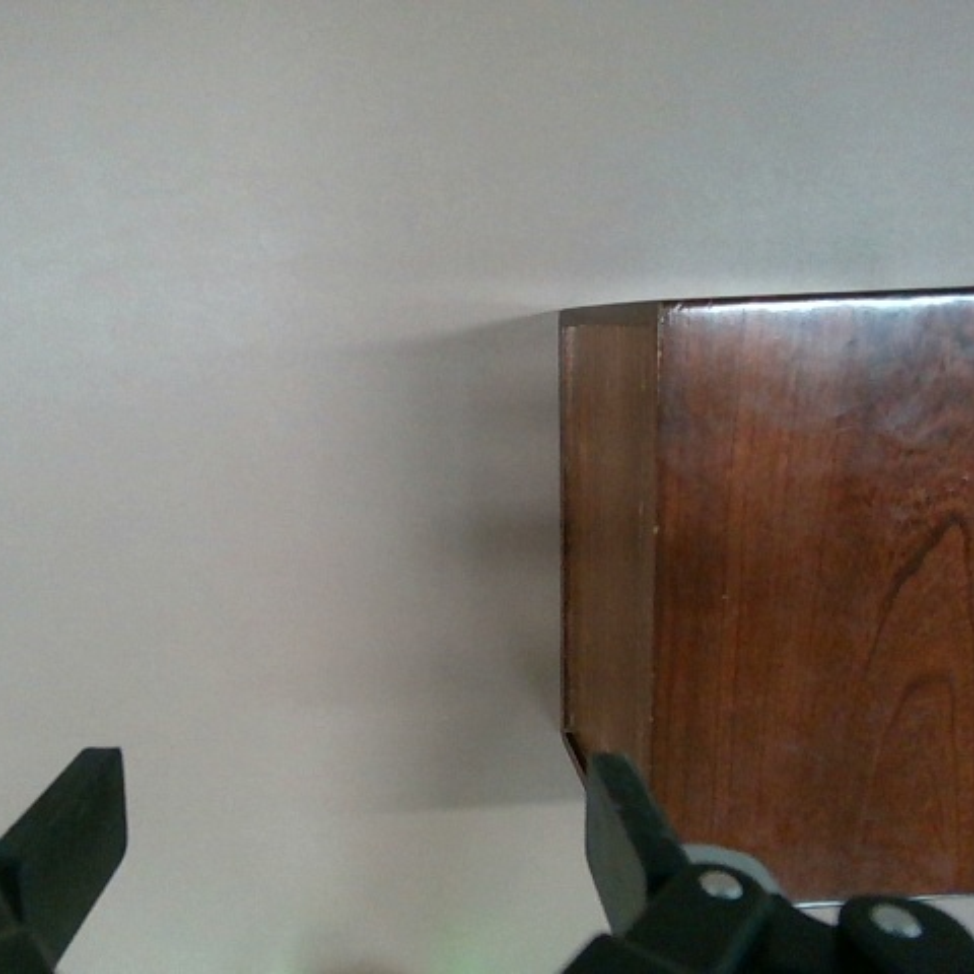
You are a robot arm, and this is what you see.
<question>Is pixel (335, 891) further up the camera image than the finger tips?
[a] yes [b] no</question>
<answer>[b]</answer>
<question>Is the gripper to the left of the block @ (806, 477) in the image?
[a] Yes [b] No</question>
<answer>[a]</answer>
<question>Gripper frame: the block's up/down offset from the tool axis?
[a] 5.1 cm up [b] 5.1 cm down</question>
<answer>[a]</answer>
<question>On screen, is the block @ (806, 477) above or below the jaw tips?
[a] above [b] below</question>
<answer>[a]</answer>
